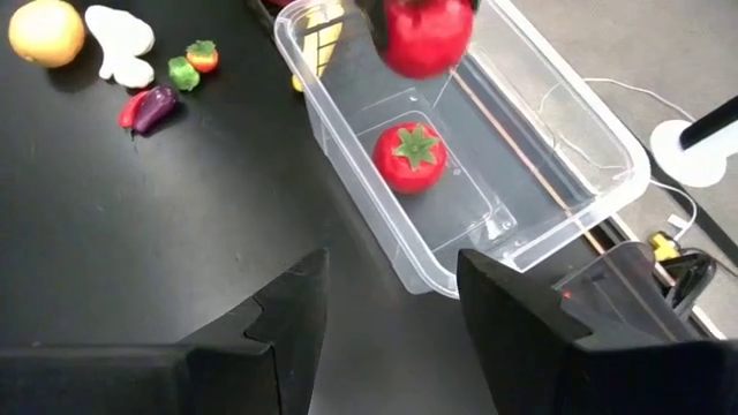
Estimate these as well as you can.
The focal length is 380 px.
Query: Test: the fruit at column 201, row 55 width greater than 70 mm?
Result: no
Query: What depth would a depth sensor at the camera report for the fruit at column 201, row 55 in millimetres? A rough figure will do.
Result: 412 mm
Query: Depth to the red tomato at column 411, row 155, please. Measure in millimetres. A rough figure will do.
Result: 345 mm
